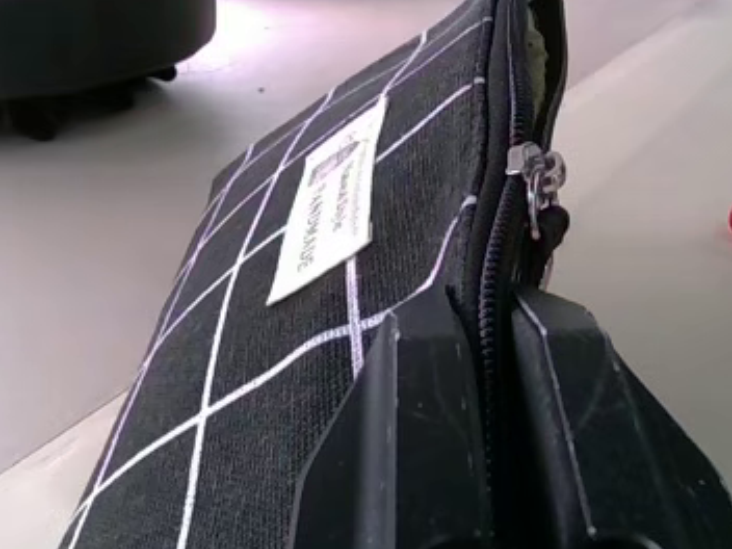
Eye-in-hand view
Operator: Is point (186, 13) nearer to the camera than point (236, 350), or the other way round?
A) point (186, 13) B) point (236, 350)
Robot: B
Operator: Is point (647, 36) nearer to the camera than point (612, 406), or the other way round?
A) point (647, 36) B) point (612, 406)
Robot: B
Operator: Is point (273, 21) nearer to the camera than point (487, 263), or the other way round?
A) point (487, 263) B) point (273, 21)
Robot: A
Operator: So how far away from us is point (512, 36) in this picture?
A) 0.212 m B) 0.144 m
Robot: B
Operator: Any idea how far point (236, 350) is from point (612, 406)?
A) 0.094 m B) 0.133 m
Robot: A
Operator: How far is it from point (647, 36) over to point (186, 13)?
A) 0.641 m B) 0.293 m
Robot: B
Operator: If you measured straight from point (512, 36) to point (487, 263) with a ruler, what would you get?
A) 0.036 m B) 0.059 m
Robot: B
